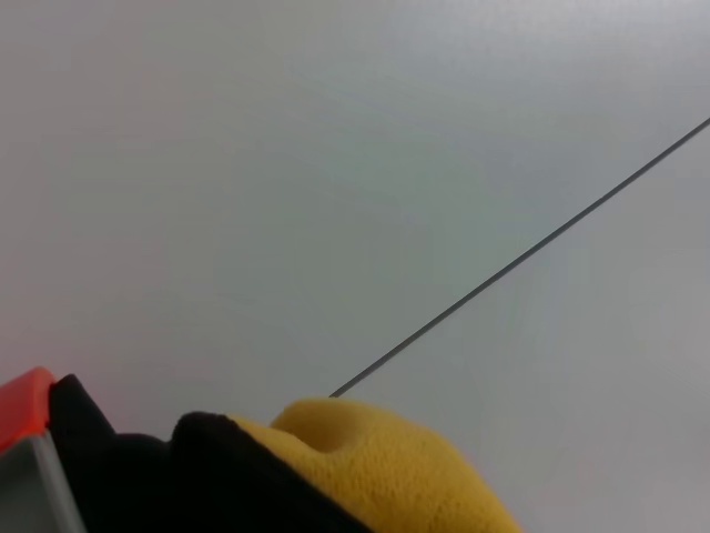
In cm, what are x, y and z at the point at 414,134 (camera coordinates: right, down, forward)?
(3.9, -7.9, 39.7)

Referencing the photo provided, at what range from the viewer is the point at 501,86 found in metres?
0.424

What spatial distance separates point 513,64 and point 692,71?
156mm

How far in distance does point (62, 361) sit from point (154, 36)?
0.168 metres

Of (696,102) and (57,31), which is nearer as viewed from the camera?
(57,31)

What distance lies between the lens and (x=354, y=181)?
1.245ft

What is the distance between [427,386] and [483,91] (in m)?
0.184

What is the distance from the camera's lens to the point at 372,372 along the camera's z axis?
1.212 ft

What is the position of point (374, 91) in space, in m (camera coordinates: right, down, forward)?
(0.015, -0.103, 0.390)

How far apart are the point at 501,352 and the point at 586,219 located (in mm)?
109

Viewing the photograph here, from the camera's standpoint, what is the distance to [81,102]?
331 millimetres

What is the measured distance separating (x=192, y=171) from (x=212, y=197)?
1.6 centimetres

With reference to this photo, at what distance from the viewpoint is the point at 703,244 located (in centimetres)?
48.2

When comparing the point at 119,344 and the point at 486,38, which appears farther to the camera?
the point at 486,38

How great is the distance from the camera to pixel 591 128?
0.448m

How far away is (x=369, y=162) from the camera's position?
1.261 feet

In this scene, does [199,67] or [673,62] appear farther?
[673,62]

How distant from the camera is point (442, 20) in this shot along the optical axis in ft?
1.350

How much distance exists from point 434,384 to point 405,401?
0.020 metres

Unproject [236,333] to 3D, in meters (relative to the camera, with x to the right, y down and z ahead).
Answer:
(-0.057, 0.033, 0.348)

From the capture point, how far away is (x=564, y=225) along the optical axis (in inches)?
17.00
